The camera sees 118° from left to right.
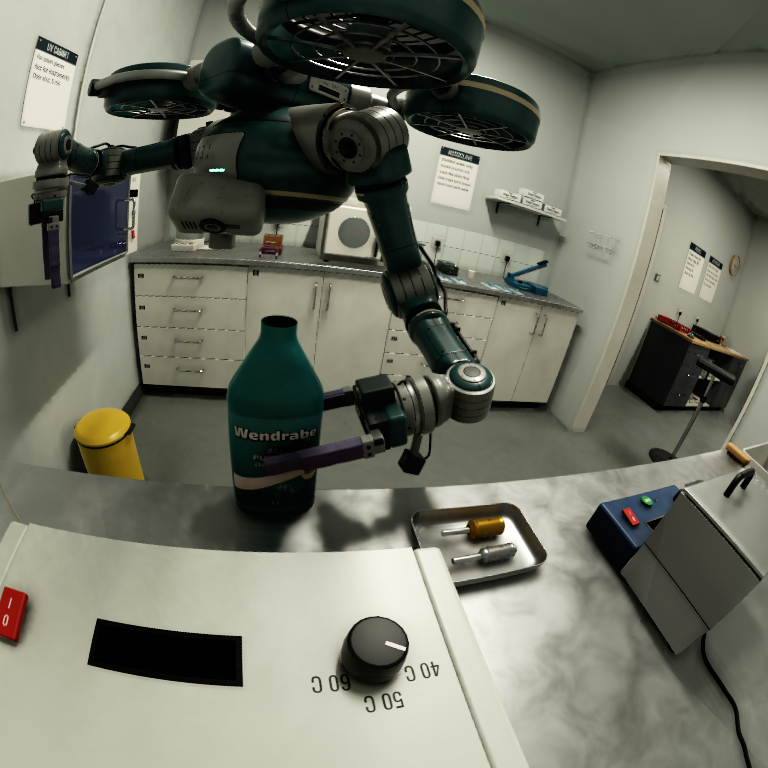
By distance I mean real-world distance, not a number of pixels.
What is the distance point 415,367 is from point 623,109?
2.474 metres

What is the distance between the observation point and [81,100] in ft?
2.430

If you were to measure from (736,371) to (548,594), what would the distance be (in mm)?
5359

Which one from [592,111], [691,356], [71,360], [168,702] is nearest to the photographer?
[168,702]

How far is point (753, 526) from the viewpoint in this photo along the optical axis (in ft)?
0.841

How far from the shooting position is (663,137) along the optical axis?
59.56 inches

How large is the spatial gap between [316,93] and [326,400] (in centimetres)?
49.0

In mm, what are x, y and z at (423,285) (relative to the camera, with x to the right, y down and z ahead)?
(59, -146, 537)

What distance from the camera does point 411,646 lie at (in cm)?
16.0

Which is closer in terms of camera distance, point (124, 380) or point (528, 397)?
point (124, 380)

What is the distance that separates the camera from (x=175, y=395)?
6.711ft

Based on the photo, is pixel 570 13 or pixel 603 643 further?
pixel 570 13

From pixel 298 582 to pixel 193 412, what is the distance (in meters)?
2.043

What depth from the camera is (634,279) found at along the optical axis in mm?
1974

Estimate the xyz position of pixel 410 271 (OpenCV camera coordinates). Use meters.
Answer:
(0.040, -0.168, 0.538)

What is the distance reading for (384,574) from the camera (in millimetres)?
200

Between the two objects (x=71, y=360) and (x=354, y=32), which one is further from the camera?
(x=71, y=360)

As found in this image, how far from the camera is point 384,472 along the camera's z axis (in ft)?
5.971

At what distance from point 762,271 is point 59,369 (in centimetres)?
681.0

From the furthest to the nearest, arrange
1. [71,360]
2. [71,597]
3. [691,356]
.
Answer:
[691,356], [71,360], [71,597]

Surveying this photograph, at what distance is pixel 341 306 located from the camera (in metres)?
1.976

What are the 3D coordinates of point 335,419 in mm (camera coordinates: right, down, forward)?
(-284, 208, 2162)

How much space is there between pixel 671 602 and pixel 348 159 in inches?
26.89
